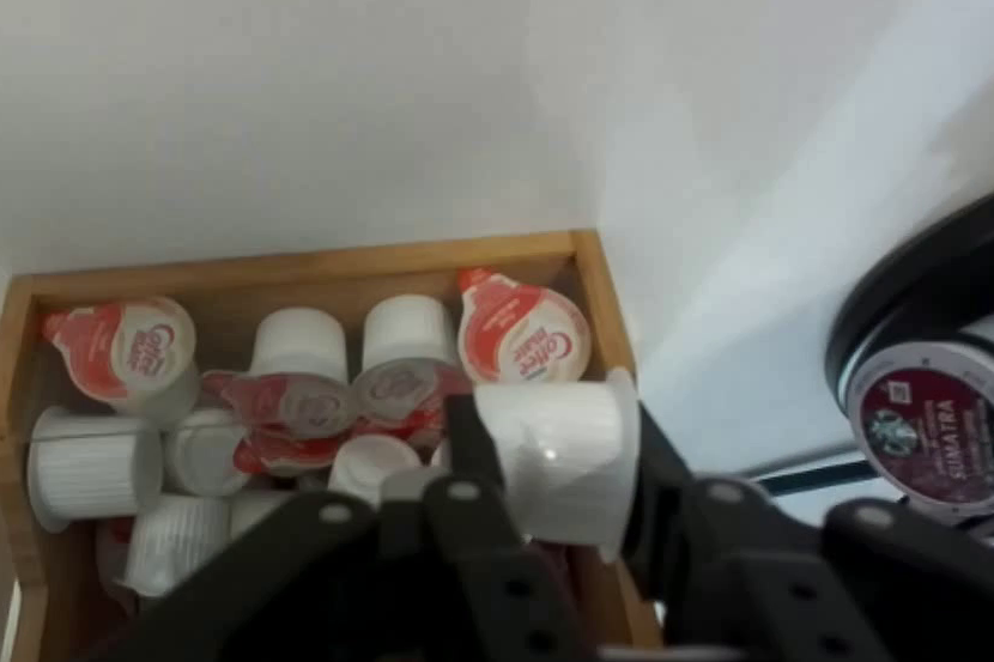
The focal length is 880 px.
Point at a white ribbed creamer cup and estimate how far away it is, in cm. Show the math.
Pixel: (569, 463)
Endpoints: (554, 382), (572, 544)
Span in pixels = sqrt((572 - 554)^2 + (544 - 382)^2) = 163 px
True span: about 3.0 cm
Depth = focal length * true span / span in pixels = 880 * 3.0 / 163 = 16.2 cm
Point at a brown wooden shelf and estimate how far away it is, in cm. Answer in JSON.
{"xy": [304, 269], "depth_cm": 24.8}
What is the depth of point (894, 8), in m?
0.197
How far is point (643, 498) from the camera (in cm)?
14.6
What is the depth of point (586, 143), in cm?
22.3
